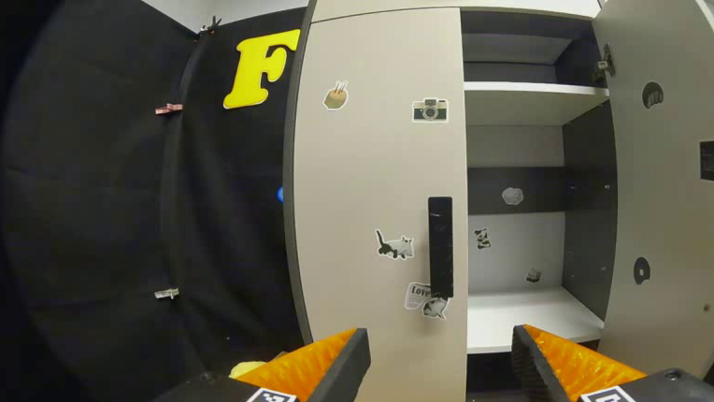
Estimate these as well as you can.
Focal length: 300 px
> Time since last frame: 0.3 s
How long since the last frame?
It has been 0.3 s since the last frame.
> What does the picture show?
A gripper with two orange-padded fingers faces a pale, sticker-covered cabinet with an open compartment, next to black fabric with a yellow letter on it.
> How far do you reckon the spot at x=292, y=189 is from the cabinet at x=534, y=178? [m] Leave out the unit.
0.530
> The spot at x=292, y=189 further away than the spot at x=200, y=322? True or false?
False.
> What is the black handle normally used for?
It is used for pulling the door open or pushing it closed.
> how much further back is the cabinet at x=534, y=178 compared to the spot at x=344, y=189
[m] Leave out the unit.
0.179
